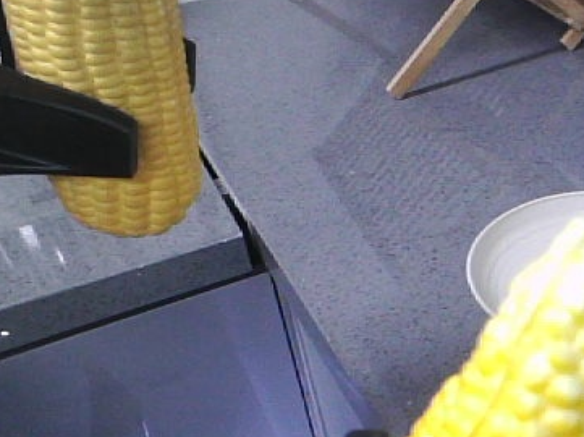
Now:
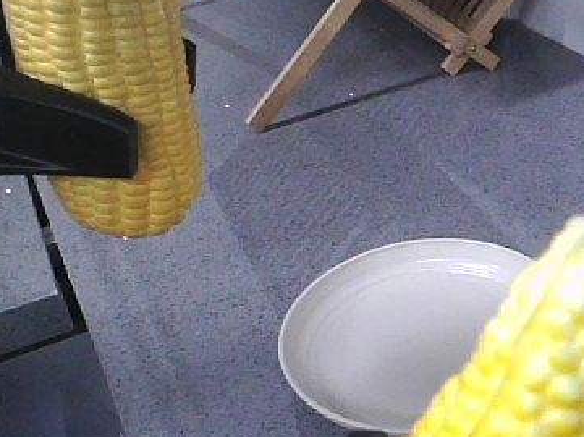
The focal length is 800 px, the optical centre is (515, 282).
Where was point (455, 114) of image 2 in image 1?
[577, 85]
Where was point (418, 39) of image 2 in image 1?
[536, 16]
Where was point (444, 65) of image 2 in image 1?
[563, 40]
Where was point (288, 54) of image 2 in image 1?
[409, 29]
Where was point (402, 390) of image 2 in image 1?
hidden
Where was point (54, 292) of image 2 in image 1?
[232, 235]
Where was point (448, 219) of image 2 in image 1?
out of view
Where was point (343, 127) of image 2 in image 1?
[473, 95]
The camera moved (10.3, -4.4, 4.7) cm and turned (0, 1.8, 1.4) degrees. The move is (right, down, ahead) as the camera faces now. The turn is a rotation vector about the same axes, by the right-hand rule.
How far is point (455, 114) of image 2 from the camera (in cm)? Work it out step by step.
Match in image 1: (577, 85)
Lens distortion: small
Without the rotation = (577, 85) rotated by (0, -1.8, -1.4) degrees = (547, 84)
Disparity in x = 547 - 455 = 92 px
Pixels from centre = 547 - 515 = 32 px
Depth = (focal length * move right - pixels from centre * move ahead) / disparity = (800 * 10.3 - 32 * 4.7) / 92 = (8240 - 150.4) / 92 = 8089.6 / 92 = 87.9 cm
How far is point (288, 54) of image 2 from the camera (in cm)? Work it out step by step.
Match in image 1: (409, 29)
Lens distortion: small
Without the rotation = (409, 29) rotated by (0, -1.8, -1.4) degrees = (377, 31)
Disparity in x = 377 - 288 = 89 px
Pixels from centre = 377 - 515 = -138 px
Depth = (focal length * move right - pixels from centre * move ahead) / disparity = (800 * 10.3 - (-138) * 4.7) / 89 = (8240 - (-648.6)) / 89 = 8888.6 / 89 = 99.9 cm
